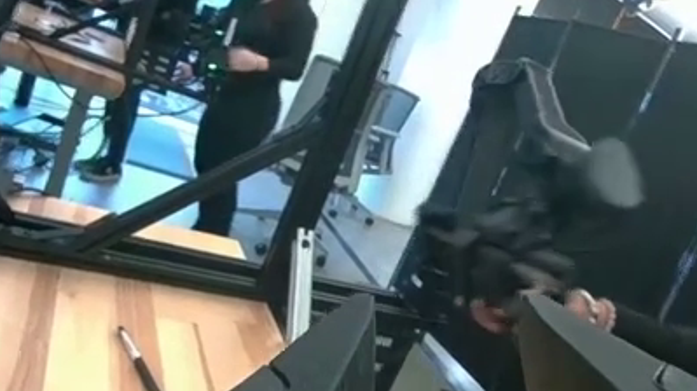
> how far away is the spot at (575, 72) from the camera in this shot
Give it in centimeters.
About 235.2 cm.
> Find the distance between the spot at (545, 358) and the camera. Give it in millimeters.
Depth: 88 mm.
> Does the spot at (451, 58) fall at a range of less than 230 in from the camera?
Yes
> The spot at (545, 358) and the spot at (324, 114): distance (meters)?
It's about 0.586 m.
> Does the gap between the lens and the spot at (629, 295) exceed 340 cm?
No
